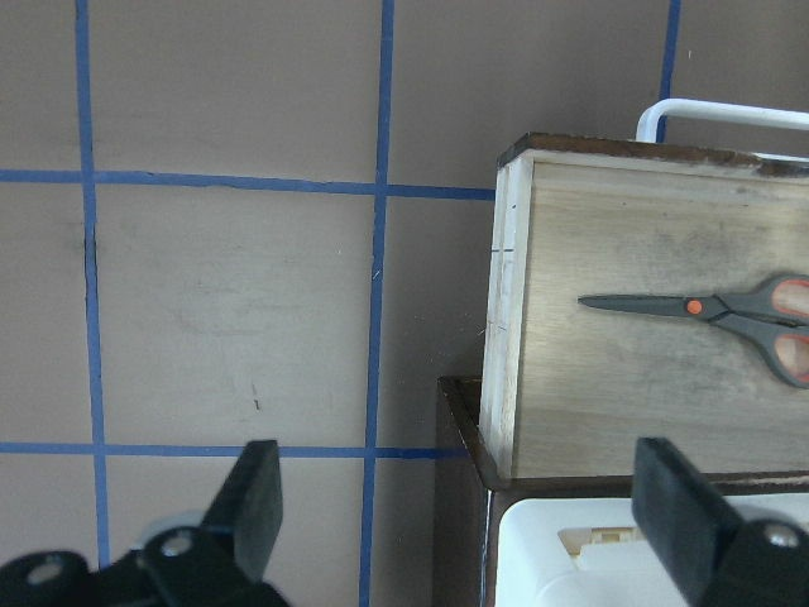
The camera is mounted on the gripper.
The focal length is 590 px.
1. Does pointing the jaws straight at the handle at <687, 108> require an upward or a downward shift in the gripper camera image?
Up
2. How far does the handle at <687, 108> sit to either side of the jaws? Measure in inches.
Right: 6.0 in
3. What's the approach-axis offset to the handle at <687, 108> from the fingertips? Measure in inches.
9.4 in
